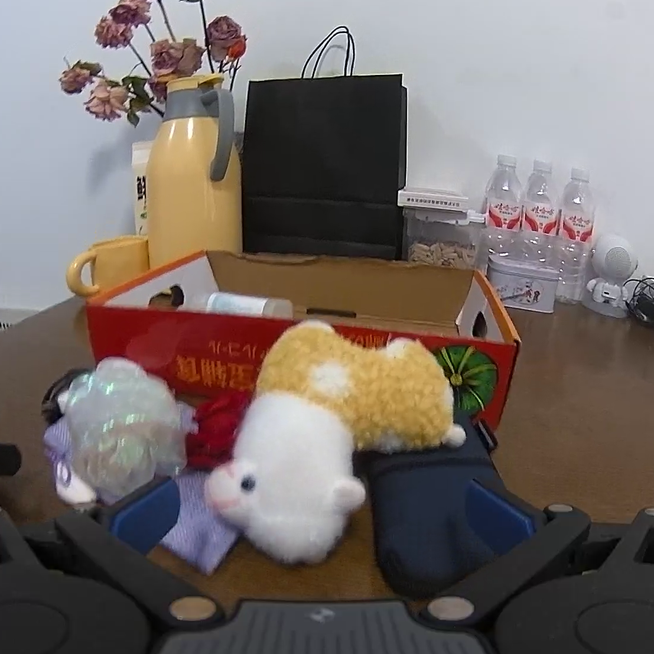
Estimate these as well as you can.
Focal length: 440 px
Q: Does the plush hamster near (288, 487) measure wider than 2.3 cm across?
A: yes
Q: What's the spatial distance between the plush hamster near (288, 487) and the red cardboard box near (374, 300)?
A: about 35.9 cm
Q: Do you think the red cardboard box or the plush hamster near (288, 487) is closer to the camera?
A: the plush hamster
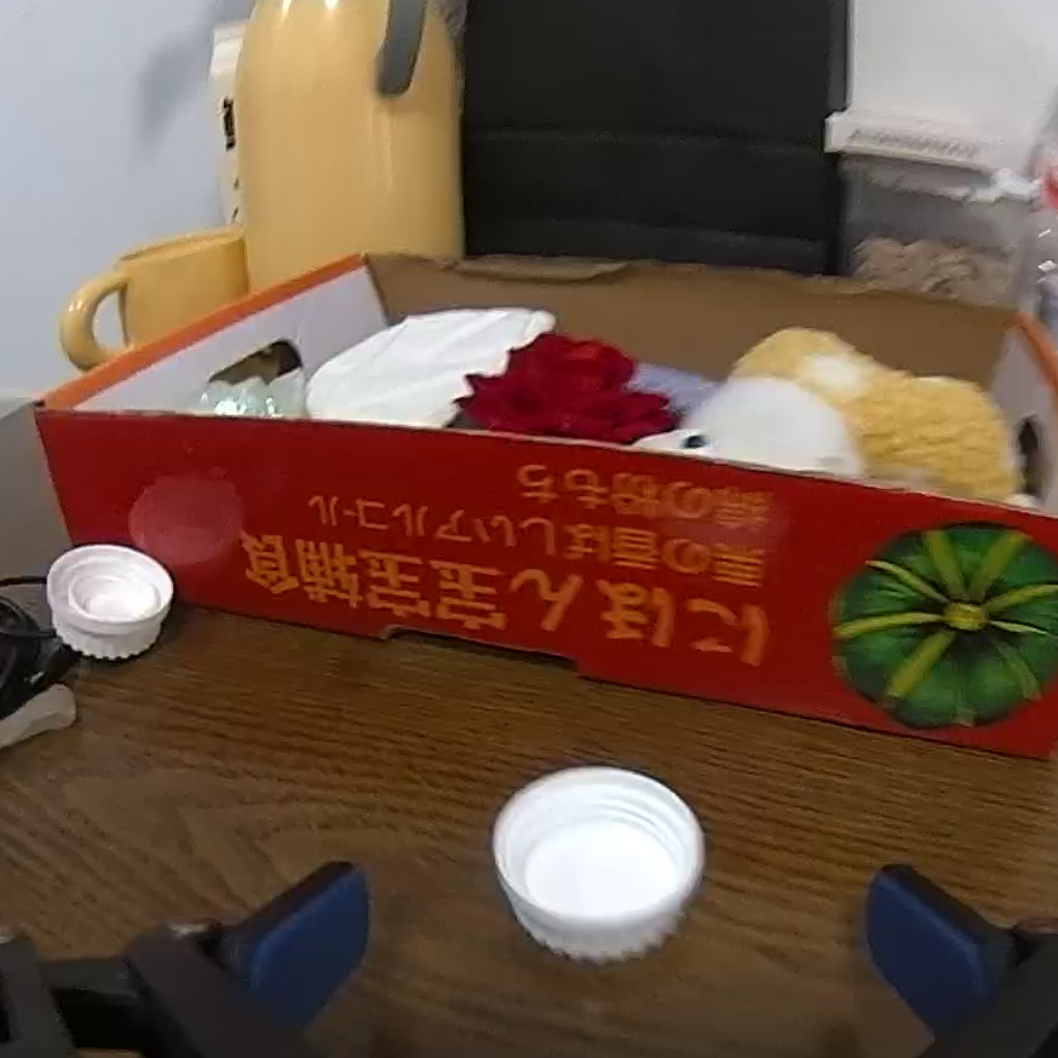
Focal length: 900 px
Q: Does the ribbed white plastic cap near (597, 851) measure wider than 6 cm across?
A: no
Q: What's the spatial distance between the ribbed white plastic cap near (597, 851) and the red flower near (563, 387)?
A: about 14.0 cm
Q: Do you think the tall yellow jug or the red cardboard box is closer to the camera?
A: the red cardboard box
